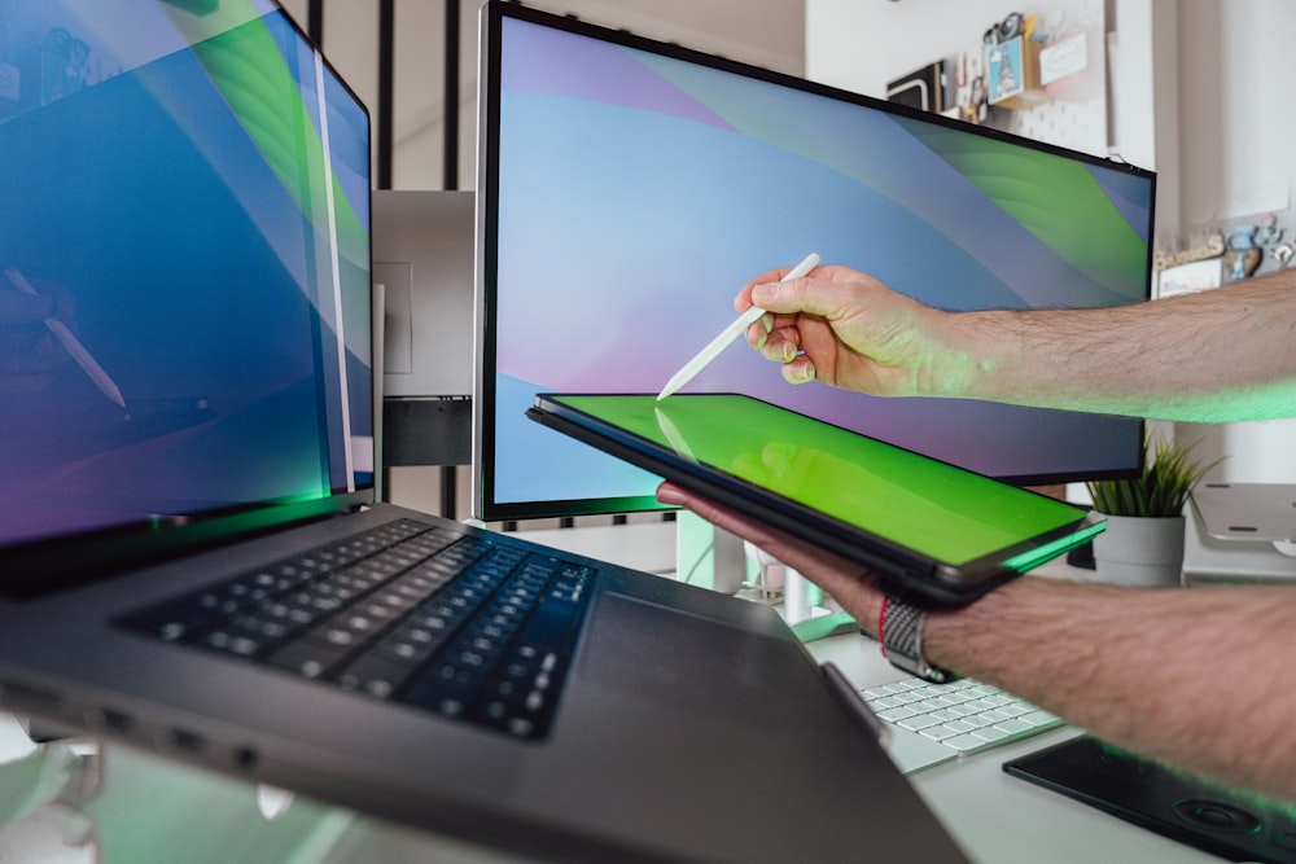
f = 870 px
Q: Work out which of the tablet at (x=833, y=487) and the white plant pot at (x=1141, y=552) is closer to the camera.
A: tablet
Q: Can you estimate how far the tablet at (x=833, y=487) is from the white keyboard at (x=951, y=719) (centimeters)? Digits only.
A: 19.5
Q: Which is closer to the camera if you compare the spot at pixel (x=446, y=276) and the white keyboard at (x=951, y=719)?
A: white keyboard at (x=951, y=719)
